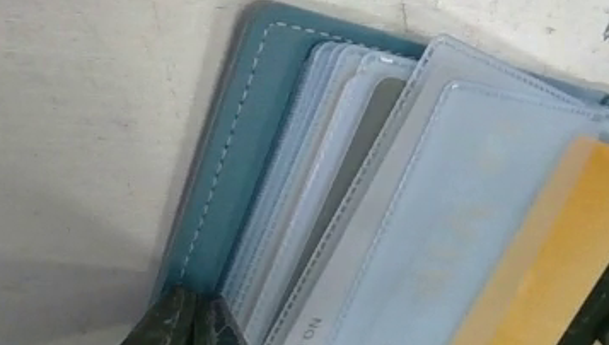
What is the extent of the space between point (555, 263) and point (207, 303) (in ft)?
0.313

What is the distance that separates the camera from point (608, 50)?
0.616 feet

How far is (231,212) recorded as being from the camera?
14.5 cm

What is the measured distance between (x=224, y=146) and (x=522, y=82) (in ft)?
0.209

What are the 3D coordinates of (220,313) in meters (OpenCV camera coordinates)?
(-0.015, 0.024, 0.125)

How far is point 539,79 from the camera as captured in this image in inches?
7.05

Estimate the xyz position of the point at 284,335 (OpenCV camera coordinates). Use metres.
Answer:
(-0.005, 0.035, 0.158)

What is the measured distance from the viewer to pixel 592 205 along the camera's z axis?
0.602 feet

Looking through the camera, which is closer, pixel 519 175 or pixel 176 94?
pixel 176 94

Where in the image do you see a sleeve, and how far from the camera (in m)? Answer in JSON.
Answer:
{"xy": [464, 207], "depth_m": 0.165}

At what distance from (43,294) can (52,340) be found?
11 mm

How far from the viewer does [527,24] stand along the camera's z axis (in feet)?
0.558

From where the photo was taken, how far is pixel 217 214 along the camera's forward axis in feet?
0.472

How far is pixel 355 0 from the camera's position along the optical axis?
14.3cm

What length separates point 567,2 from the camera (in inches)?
6.83

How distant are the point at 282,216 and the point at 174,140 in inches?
1.04

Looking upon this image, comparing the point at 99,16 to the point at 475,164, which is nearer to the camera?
the point at 99,16

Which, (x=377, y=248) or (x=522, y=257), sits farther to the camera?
(x=522, y=257)
